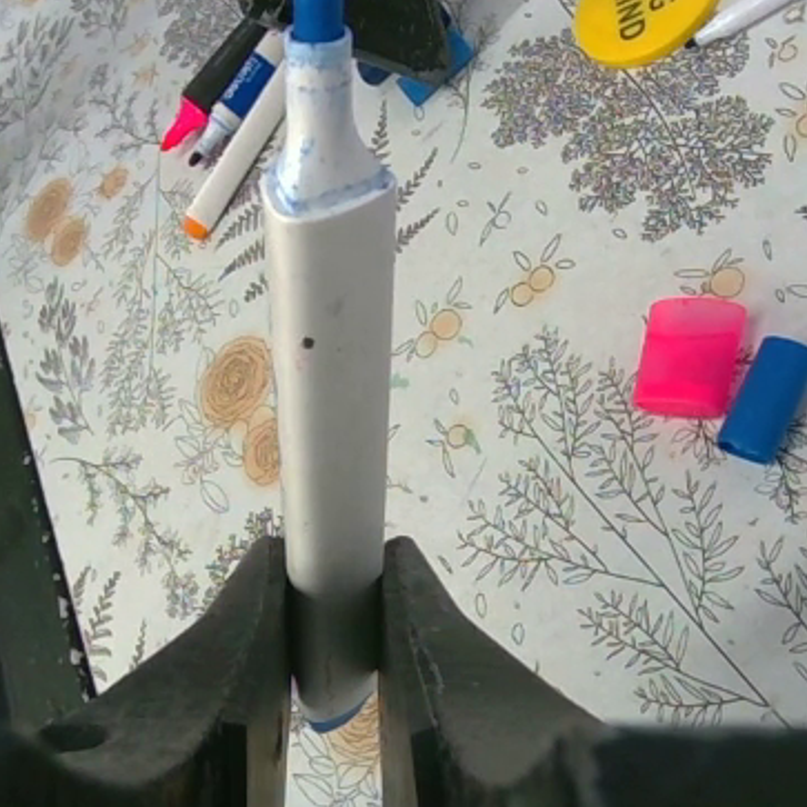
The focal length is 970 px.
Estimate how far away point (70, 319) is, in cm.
48.2
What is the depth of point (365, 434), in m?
0.108
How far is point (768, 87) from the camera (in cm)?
29.0
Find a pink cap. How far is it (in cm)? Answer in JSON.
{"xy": [694, 327], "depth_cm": 26.1}
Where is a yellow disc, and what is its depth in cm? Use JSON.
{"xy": [648, 1], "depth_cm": 32.1}
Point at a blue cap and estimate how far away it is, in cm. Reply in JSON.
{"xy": [779, 374], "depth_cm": 24.5}
